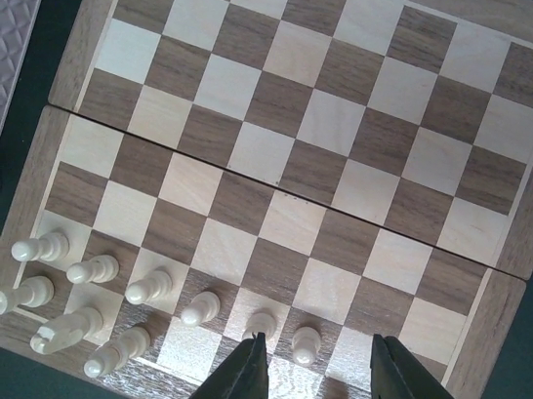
left or right to line up w/ the pale pawn located at (35,291)? Use a full sentence.

With the gripper as reference, the pale pawn located at (35,291) sits to the left.

Are the gripper fingertips closer than 8 centimeters to the board located at (131,199)?

No.

How far is the pale pawn located at (35,291) from where the picture was taken? Use a full sentence.

Seen from the camera, the pale pawn located at (35,291) lies at a depth of 20.8 centimeters.

